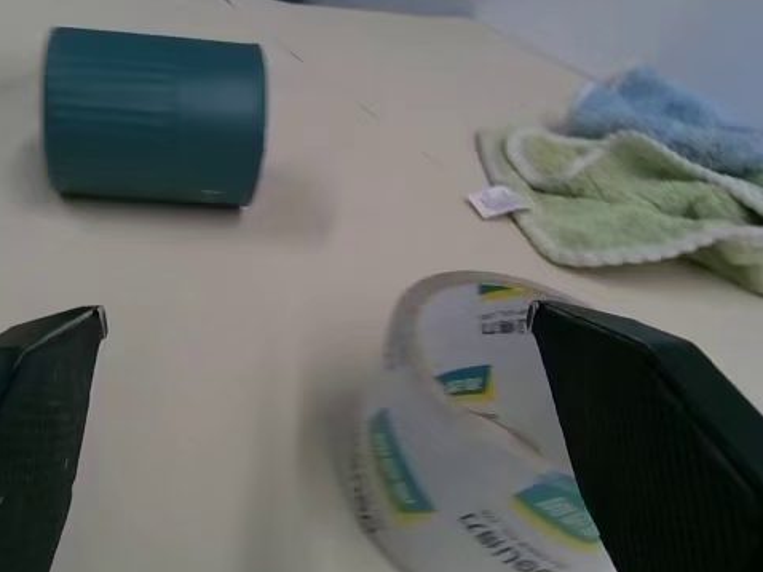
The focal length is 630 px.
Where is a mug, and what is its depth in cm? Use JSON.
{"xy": [155, 117], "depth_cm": 26.8}
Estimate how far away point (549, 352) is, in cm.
9.7
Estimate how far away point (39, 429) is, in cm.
7.4
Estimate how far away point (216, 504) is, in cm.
18.9
